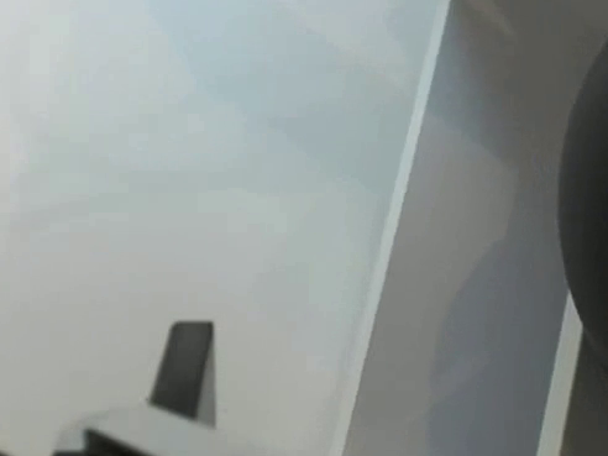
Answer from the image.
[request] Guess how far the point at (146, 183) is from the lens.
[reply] About 0.409 m.
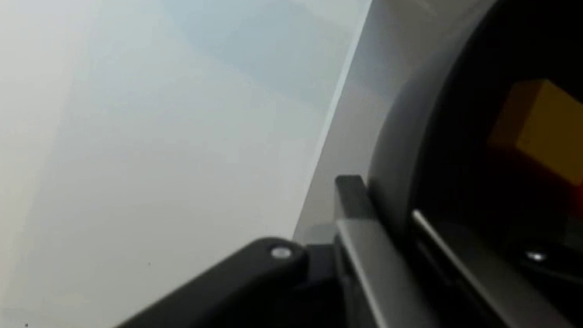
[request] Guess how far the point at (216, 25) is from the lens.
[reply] About 0.365 m.
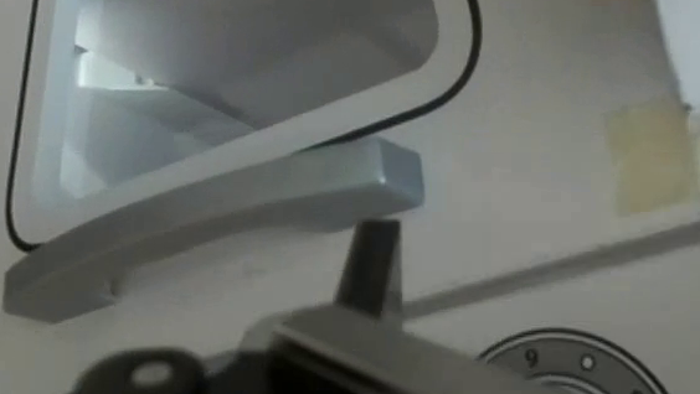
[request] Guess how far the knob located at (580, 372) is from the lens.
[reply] About 0.205 m.
